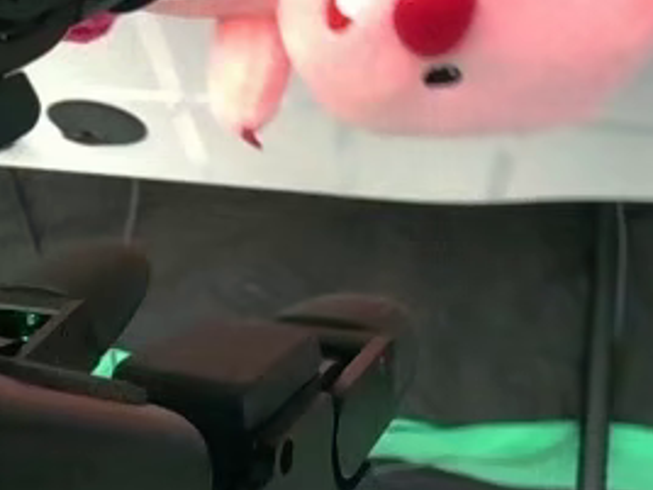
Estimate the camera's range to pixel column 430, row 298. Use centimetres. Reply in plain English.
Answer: Pixel column 430, row 298 lies at roughly 84.3 cm from the camera.
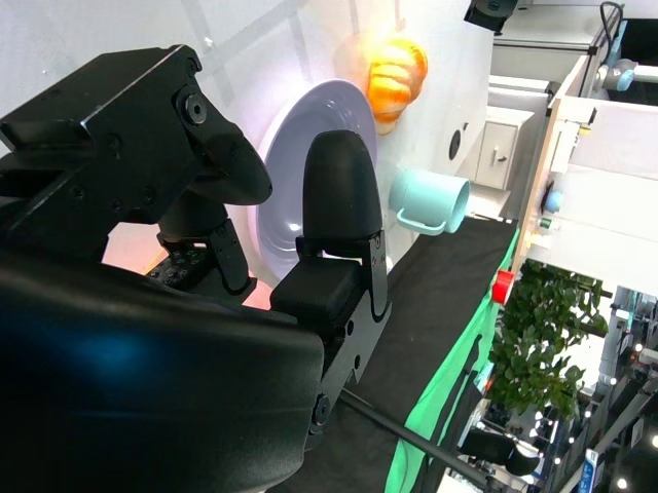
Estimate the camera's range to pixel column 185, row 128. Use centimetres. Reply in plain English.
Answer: Pixel column 185, row 128 lies at roughly 8.4 cm from the camera.
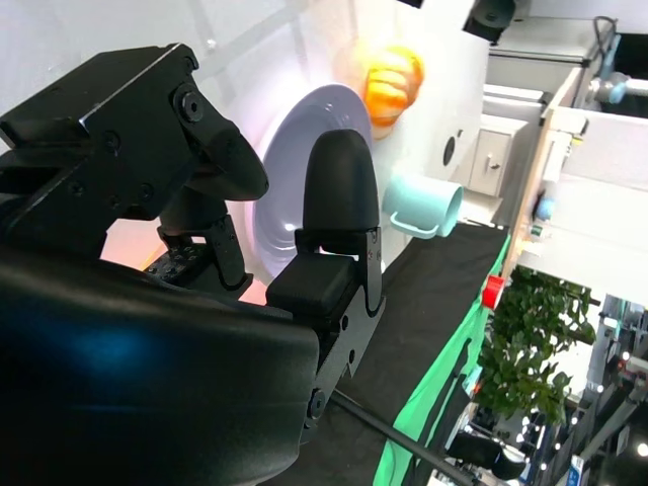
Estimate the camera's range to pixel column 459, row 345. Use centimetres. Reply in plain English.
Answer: Pixel column 459, row 345 lies at roughly 103.7 cm from the camera.
